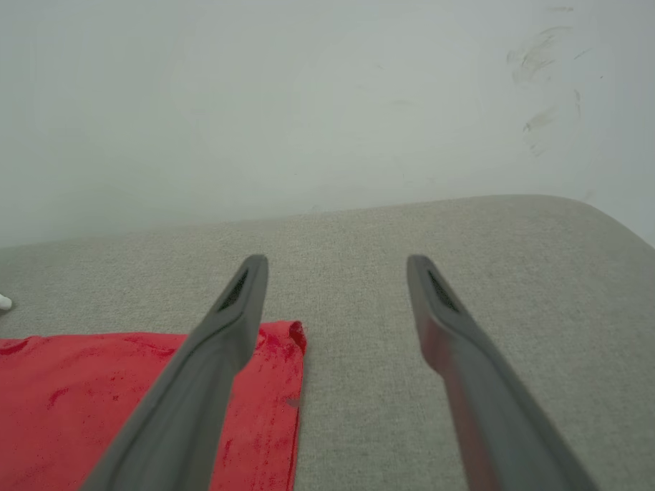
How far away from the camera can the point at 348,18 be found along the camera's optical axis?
0.436 meters

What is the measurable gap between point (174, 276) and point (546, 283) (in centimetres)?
31.5

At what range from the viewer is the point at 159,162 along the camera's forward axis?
1.778ft

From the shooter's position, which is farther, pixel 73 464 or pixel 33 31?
pixel 33 31

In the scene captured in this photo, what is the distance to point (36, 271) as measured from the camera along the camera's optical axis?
36.3 cm

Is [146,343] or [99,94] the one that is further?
[99,94]

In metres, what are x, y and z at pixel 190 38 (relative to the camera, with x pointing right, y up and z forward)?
(-0.179, 0.269, 0.446)

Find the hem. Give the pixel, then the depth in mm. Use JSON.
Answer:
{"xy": [283, 391], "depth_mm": 204}

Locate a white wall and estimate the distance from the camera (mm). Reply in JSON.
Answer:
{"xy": [304, 99], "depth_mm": 491}

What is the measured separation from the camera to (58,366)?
9.31 inches

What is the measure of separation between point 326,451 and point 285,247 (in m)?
0.197

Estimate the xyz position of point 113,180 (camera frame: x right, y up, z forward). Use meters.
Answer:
(-0.346, 0.106, 0.559)

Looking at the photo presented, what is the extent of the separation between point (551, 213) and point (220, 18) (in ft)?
1.492

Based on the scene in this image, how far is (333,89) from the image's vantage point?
484 millimetres

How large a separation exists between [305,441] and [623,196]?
2.250 feet

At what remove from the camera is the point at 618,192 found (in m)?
0.581

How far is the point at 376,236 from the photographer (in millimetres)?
341

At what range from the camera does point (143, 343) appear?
24.5 centimetres

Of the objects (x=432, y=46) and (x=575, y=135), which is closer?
(x=432, y=46)
